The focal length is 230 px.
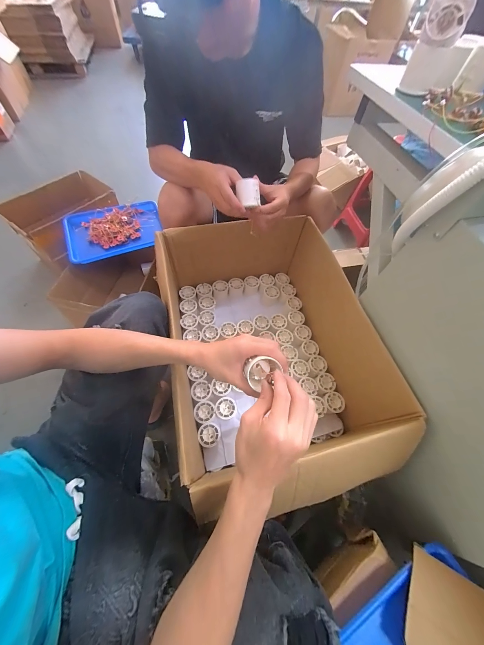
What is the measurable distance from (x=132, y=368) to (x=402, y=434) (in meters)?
0.465

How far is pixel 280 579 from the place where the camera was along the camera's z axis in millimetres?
277

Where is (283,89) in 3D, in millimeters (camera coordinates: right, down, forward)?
(115, -640, 638)

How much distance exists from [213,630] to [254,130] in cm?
107.3

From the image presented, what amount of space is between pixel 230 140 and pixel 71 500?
3.333ft

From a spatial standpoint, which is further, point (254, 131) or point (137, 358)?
point (254, 131)

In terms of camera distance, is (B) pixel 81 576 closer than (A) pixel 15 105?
Yes

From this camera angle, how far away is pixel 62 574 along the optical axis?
0.319m

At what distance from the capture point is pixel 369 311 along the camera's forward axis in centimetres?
55.1

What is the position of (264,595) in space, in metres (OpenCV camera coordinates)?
(0.026, 0.310, 0.264)

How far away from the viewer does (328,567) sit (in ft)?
1.396

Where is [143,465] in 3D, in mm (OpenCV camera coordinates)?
(-232, 339, 549)

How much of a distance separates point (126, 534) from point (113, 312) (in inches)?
14.51

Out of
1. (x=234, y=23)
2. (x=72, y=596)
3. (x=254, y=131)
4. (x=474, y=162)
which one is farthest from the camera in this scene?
(x=254, y=131)

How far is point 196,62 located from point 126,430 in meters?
0.831

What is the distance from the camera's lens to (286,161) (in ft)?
2.815

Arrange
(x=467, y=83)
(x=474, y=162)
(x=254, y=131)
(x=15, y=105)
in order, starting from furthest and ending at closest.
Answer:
(x=15, y=105), (x=254, y=131), (x=467, y=83), (x=474, y=162)

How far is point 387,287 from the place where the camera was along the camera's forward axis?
48.3 cm

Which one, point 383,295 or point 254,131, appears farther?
point 254,131

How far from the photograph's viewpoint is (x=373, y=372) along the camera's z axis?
2.224 ft

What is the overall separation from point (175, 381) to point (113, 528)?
24.7 centimetres

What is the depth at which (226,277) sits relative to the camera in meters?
0.807

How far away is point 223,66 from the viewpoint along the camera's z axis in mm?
557
